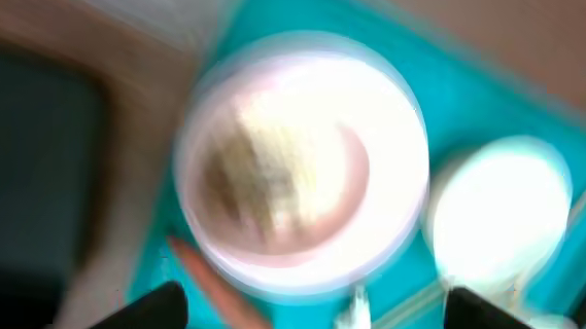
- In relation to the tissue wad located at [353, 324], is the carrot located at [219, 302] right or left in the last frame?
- Left.
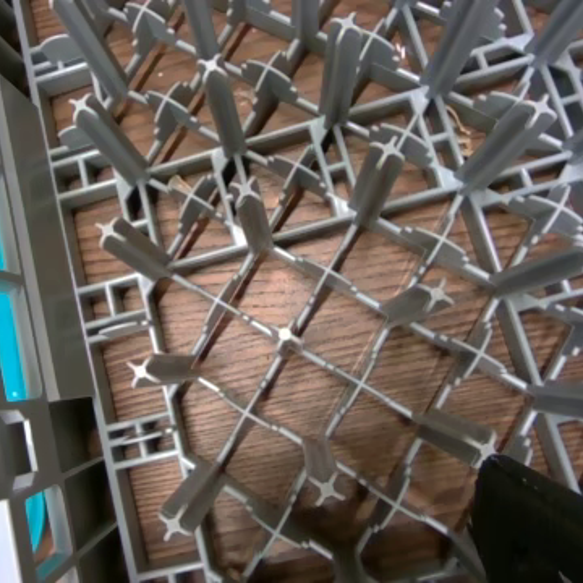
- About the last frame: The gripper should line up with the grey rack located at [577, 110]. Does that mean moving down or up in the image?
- Up.
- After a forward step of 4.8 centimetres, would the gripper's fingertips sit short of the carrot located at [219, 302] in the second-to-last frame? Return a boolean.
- True
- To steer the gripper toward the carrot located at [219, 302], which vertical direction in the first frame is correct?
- Down.
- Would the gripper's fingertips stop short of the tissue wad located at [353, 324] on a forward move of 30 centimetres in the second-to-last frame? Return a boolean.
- False
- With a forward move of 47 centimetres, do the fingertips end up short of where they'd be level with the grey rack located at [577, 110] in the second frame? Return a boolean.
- False
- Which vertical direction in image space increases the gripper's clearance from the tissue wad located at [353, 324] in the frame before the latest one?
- Up.
